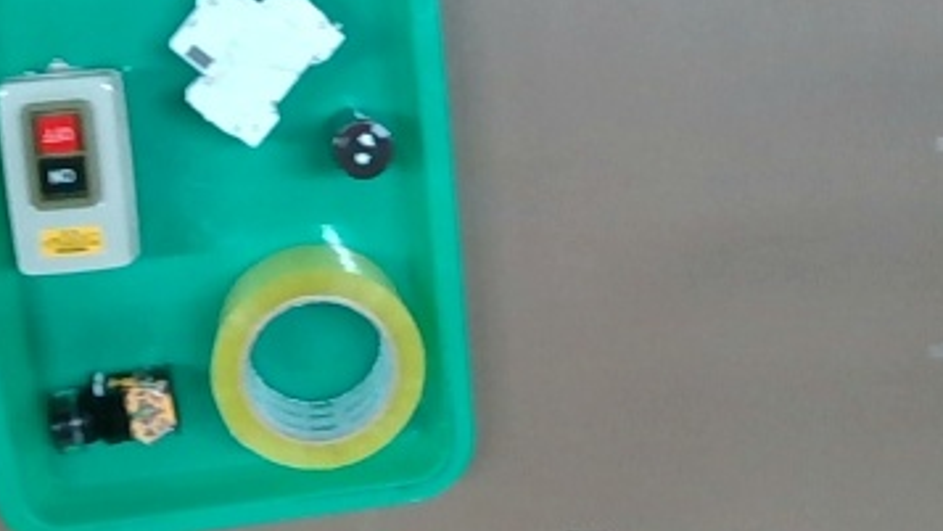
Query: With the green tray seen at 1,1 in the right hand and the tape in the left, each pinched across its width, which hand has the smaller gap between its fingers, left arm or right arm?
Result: Left arm
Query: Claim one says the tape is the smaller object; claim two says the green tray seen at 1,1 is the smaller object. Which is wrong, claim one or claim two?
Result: Claim two
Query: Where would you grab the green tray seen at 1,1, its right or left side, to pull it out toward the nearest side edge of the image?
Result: Left
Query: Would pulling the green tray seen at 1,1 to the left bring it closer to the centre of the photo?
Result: No
